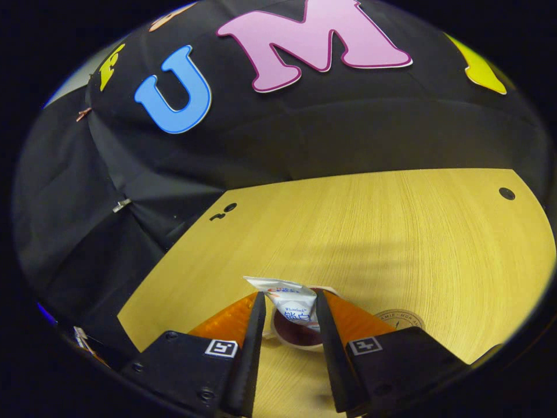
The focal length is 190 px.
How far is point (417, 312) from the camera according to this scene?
0.510ft

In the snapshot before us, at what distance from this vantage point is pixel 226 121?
18.97 inches

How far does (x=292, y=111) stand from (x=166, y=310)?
2.121 feet

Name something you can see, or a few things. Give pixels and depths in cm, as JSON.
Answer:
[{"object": "toothpaste", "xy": [292, 302], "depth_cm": 12.7}, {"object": "desktop", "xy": [373, 232], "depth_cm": 31.6}, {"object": "coaster", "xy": [399, 319], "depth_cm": 16.1}, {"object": "cup", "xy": [295, 337], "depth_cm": 13.1}]

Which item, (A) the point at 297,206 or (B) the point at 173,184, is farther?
(B) the point at 173,184

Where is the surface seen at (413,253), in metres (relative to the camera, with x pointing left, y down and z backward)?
(-0.218, 0.081, -0.235)

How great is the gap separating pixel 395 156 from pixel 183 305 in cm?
68.3

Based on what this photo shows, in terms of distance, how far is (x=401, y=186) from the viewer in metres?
0.387

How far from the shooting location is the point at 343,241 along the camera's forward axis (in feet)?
1.087

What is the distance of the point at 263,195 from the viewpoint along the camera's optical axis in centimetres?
63.1

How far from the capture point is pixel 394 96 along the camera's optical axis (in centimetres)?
29.0

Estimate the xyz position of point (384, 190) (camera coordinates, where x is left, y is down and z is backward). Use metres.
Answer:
(-0.261, -0.053, -0.403)

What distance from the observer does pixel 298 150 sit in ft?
1.705

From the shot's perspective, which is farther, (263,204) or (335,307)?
(263,204)

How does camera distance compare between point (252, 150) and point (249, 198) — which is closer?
point (252, 150)

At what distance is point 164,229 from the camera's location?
0.852 m

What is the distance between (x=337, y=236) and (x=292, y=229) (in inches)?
4.55

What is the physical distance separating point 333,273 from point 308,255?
7.0 cm
